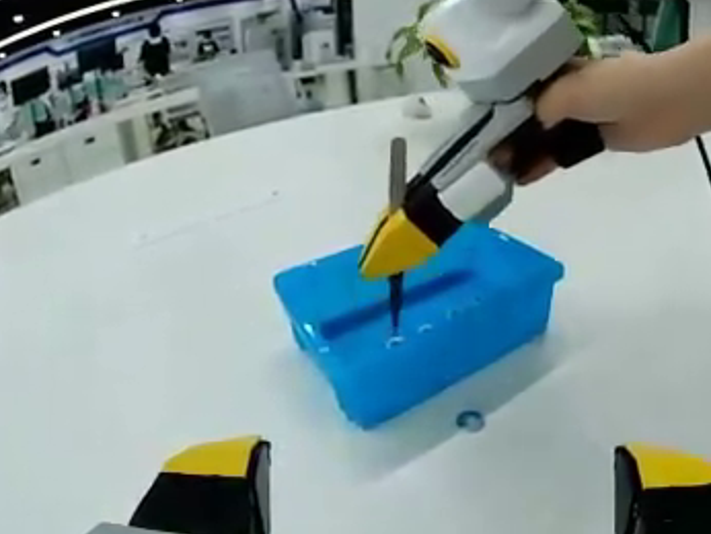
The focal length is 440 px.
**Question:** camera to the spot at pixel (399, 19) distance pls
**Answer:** 262.6cm.

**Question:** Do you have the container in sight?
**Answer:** Yes.

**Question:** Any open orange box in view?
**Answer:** No.

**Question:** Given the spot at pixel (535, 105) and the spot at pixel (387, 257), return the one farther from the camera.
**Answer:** The spot at pixel (387, 257).

